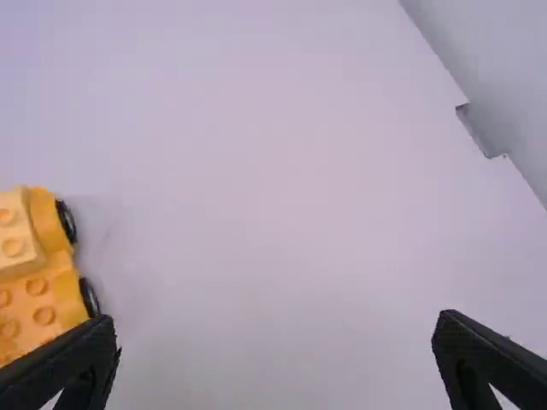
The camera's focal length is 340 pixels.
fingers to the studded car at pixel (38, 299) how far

5.5 inches

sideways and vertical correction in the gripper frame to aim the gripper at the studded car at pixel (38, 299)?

left by 4.7 inches, then down by 1.6 inches

